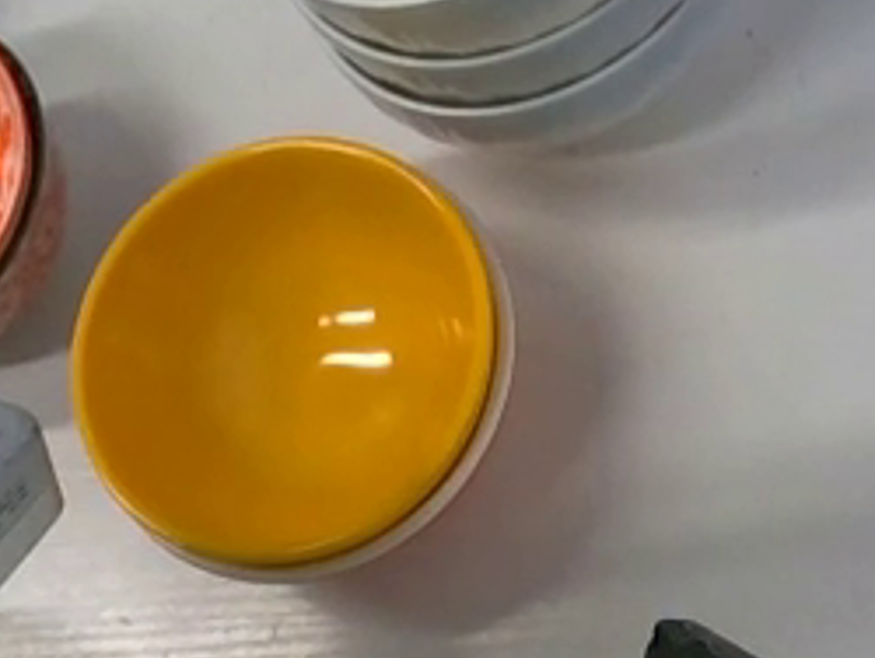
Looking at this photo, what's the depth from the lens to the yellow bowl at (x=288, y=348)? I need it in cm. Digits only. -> 38.2
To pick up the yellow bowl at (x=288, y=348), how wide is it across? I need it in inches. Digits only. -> 4.3
